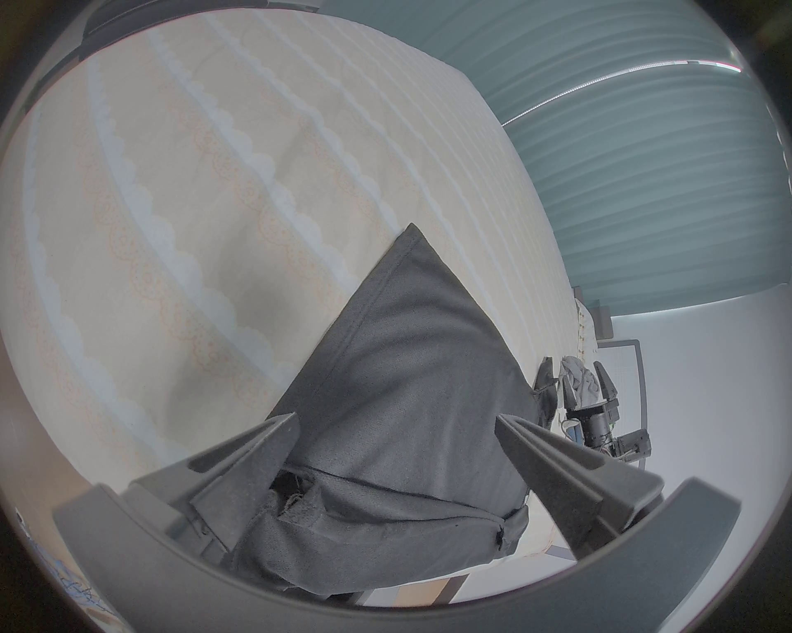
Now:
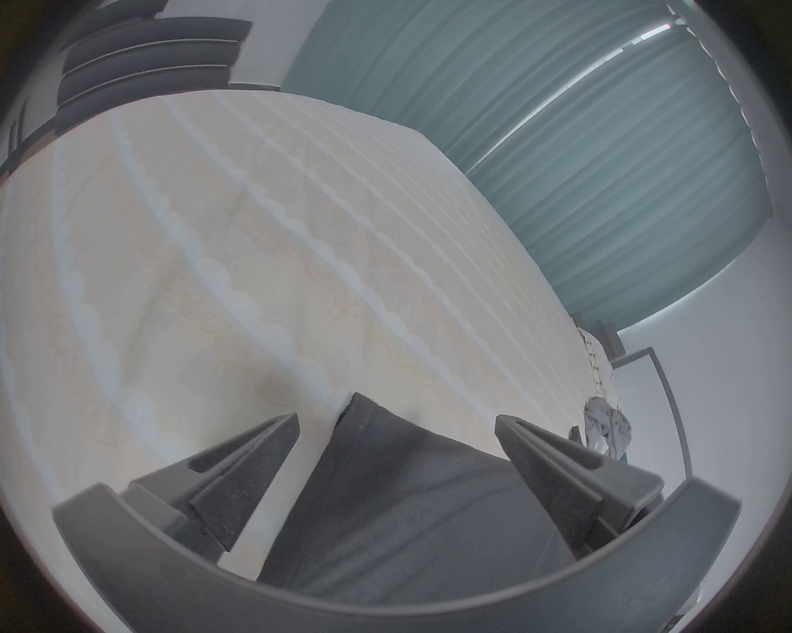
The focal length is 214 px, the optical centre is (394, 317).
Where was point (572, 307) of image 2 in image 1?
[575, 280]
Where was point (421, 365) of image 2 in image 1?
[448, 238]
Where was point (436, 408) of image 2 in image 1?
[454, 268]
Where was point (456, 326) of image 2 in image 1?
[473, 228]
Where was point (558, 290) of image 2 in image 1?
[566, 259]
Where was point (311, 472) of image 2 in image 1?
[382, 264]
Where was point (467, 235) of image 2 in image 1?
[493, 174]
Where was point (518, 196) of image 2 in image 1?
[549, 159]
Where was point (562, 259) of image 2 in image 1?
[577, 231]
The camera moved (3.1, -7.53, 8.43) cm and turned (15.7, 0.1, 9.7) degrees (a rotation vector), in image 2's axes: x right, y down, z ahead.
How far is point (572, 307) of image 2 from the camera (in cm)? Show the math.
Same point in image 1: (575, 280)
Lens distortion: too large to triangulate
Depth by eye ≈ 136.7 cm
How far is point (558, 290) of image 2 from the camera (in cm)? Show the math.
Same point in image 1: (566, 259)
Lens distortion: too large to triangulate
Depth by eye ≈ 133.6 cm
